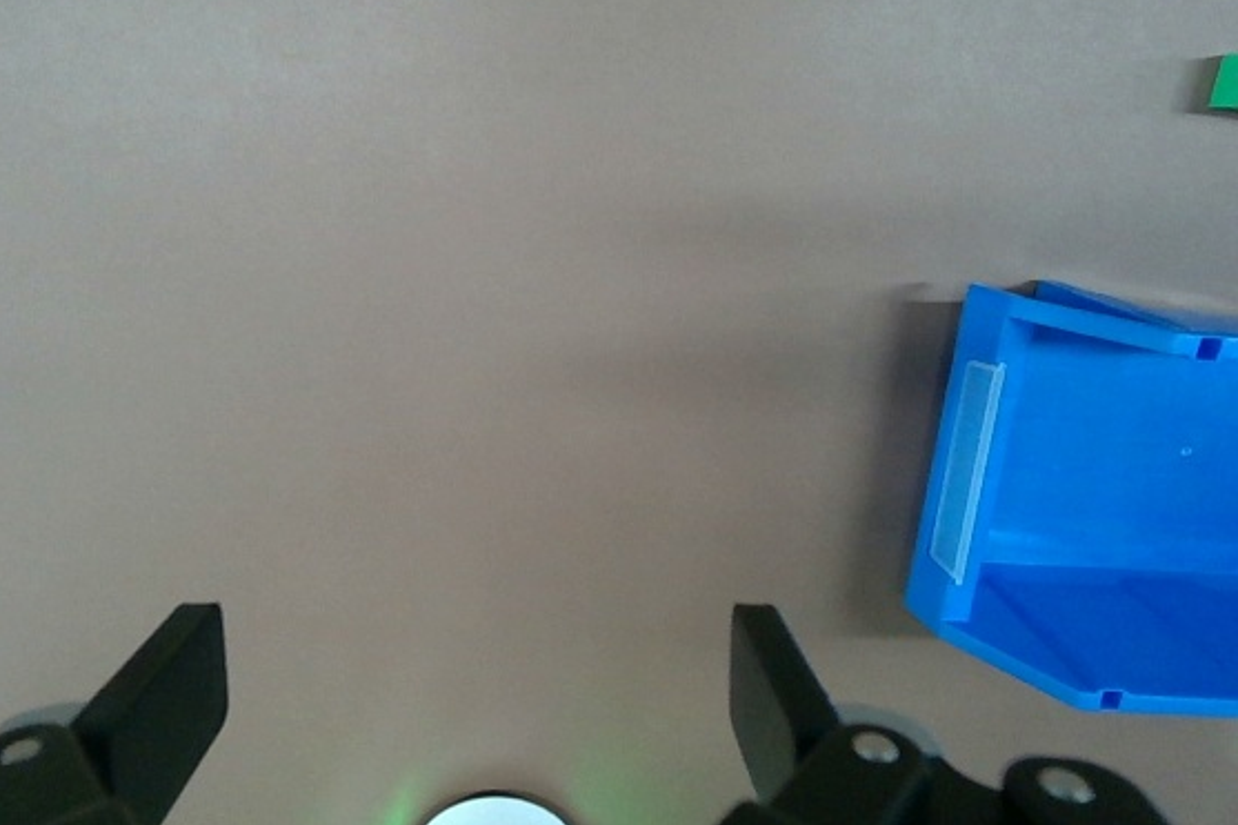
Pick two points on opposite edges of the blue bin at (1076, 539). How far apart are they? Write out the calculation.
Real size ≈ 26.2 cm
Edges: (1069, 703), (1089, 294)
Apparent size = sqrt((1089 - 1069)^2 + (703 - 294)^2) = 409 px
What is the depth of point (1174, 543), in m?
0.659
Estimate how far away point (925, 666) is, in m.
0.683
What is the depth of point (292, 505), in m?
0.645
